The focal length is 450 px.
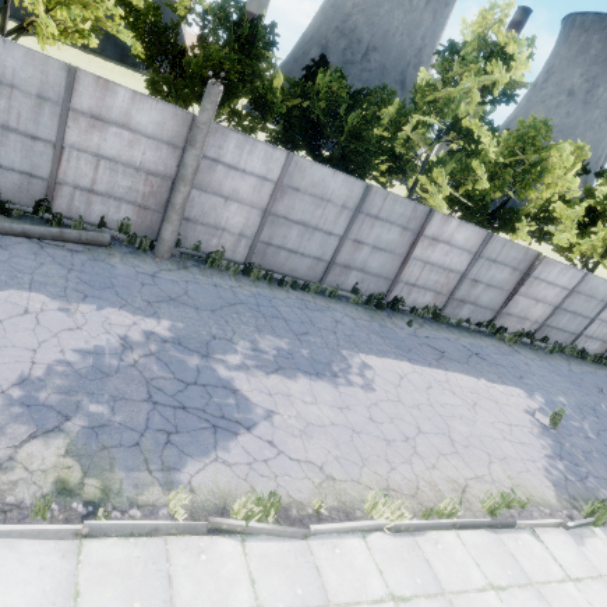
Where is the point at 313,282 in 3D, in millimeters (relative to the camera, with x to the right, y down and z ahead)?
(286, -705, 15712)

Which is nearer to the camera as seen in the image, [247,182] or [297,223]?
[247,182]

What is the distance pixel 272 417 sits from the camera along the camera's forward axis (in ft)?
27.0

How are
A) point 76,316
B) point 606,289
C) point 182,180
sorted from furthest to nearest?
1. point 606,289
2. point 182,180
3. point 76,316

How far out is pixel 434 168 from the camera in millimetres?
17811

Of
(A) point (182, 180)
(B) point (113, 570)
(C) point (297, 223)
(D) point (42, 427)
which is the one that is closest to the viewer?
(B) point (113, 570)

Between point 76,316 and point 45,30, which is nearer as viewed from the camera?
point 76,316

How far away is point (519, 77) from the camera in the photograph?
17.0 metres

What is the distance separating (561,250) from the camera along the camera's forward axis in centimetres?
2546

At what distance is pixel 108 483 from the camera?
5545mm

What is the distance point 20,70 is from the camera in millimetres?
9888

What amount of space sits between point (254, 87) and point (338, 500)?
14.7 metres

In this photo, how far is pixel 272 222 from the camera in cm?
1401

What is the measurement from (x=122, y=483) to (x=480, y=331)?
16.8 m

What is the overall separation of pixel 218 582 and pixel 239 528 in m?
0.76

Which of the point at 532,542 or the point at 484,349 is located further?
the point at 484,349

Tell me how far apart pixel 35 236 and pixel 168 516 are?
7.65 m

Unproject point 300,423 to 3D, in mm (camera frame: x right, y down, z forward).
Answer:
(-79, 2295, 8445)

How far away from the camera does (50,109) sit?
10.5m

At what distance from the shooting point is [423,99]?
1692 centimetres

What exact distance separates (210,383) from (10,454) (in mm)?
3587

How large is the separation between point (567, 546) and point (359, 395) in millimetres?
4718

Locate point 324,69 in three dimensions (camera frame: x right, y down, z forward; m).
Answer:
(0.64, -7.87, 15.41)
